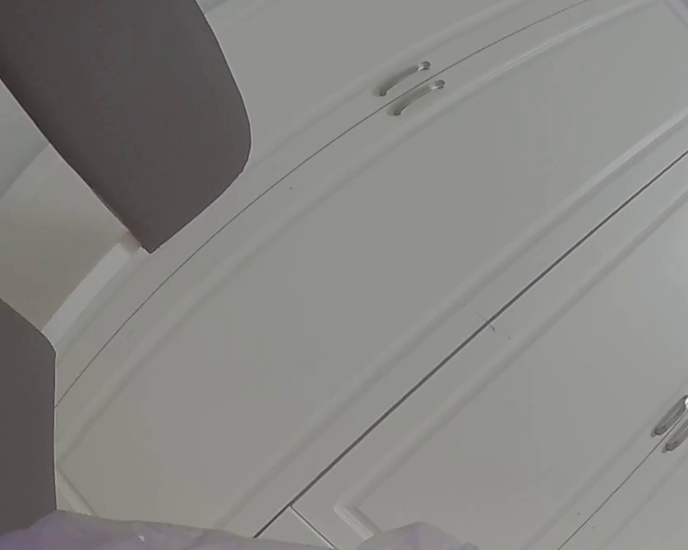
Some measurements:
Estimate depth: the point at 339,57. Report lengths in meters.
0.772 meters.
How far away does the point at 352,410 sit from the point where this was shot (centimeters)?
65.7 centimeters.
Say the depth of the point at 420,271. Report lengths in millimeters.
687 millimeters.
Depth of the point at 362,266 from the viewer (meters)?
0.697 meters.
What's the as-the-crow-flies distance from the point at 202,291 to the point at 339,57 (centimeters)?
45.9 centimeters.
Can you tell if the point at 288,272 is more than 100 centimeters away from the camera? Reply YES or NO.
NO.
